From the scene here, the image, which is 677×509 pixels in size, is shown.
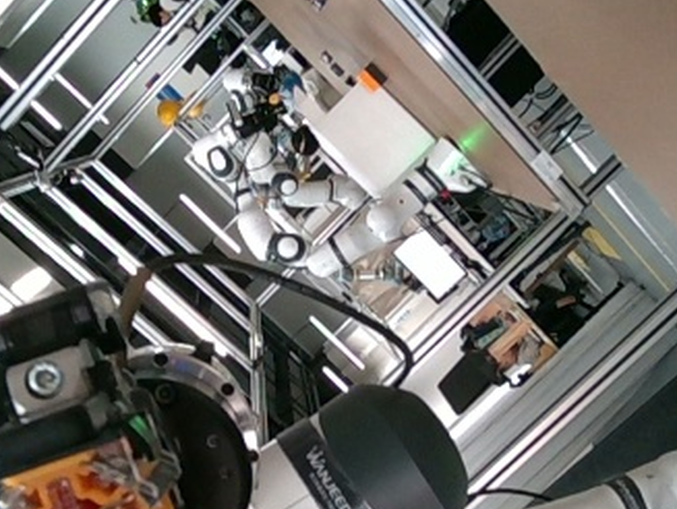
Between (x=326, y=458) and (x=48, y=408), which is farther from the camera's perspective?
(x=326, y=458)

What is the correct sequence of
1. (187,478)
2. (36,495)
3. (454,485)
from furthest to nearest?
(454,485)
(187,478)
(36,495)

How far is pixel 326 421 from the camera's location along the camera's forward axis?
0.389 metres

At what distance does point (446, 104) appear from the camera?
222.2 centimetres

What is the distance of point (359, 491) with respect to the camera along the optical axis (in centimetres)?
37.0

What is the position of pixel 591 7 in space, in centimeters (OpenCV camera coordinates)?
(31.3, -30.4, 102.6)

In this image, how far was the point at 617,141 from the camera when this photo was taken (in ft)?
4.360

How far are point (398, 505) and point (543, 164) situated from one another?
1.685m

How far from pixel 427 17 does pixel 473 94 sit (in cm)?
20.3

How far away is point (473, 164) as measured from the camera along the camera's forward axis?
257.8cm

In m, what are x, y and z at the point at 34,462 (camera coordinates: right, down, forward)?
(-0.096, 0.066, 0.247)

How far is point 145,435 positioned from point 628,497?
676mm

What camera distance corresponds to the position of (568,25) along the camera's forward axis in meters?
1.124

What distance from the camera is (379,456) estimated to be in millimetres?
371

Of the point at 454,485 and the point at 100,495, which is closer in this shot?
the point at 100,495

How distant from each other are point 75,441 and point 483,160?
223.7 cm

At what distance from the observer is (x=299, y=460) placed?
381mm

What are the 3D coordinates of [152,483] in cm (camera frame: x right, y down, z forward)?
(-6.1, 7.5, 25.6)

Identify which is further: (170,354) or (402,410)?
(402,410)

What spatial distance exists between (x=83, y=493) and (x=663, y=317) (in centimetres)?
146.9

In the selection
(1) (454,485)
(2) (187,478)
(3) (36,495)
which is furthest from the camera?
(1) (454,485)

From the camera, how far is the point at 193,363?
1.057ft

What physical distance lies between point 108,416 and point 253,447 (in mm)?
84
